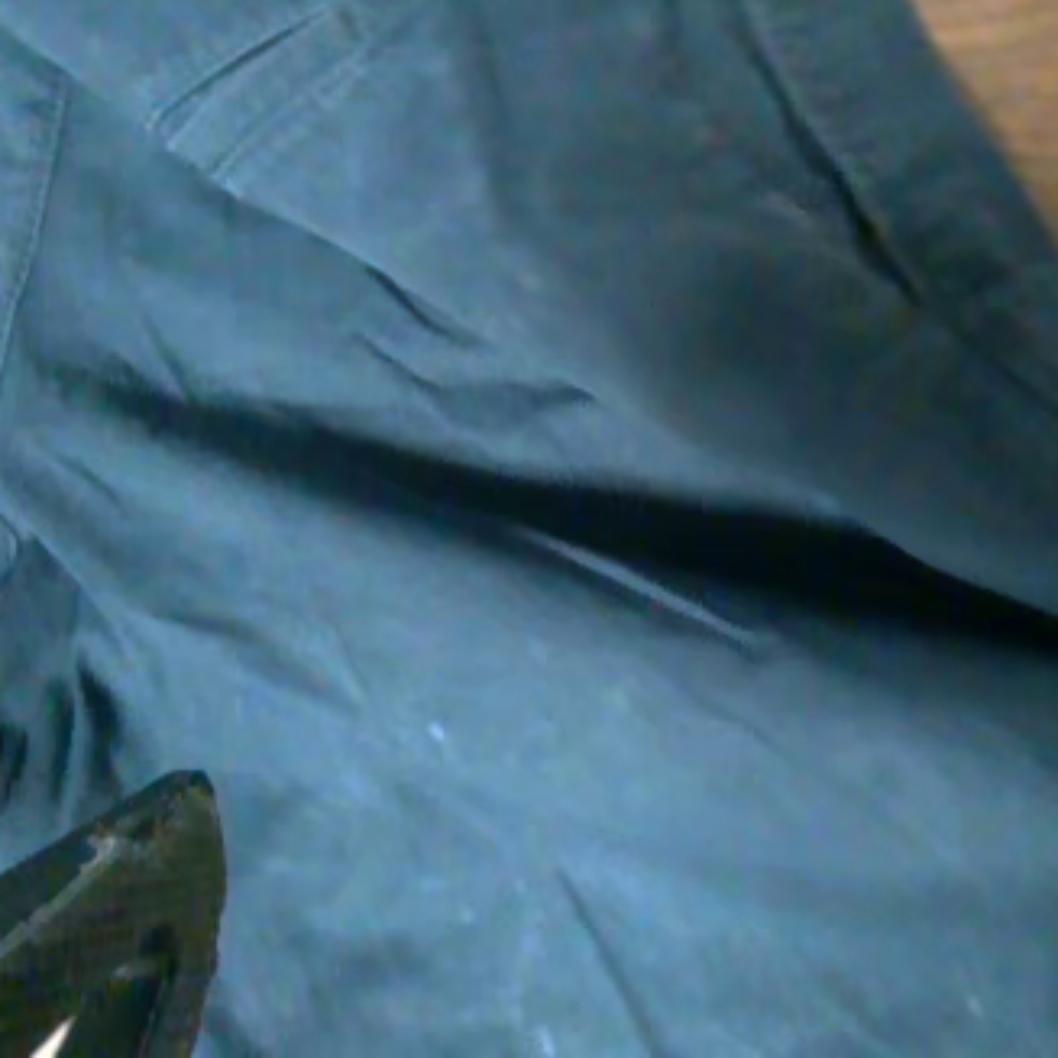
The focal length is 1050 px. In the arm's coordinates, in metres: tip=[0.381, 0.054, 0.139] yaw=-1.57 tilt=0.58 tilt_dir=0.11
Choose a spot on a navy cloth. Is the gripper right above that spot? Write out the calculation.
Navy cloth: at (367, 380)
Going straight down, the gripper lands at: (688, 722)
Error right in the image ≈ -0.078 m
Error up in the image ≈ 0.080 m
Image right, in the arm's axes = (cos(yaw), sin(yaw)) = (cos(-1.57), sin(-1.57)) = (0.001, -1.000)
Image up, in the arm's axes = (-sin(yaw), cos(yaw)) = (1.000, 0.001)
Move = error right * image right + error up * image up = -0.078 * (0.001, -1.000) + 0.080 * (1.000, 0.001) = (0.080, 0.078) m
Target = tip + move = (0.381, 0.054) + (0.080, 0.078) = (0.461, 0.132) m
Length of the move = sqrt(0.080^2 + 0.078^2) = 0.112 m
Lined up (within 0.02 m)? 0.112 >= 0.02, so no
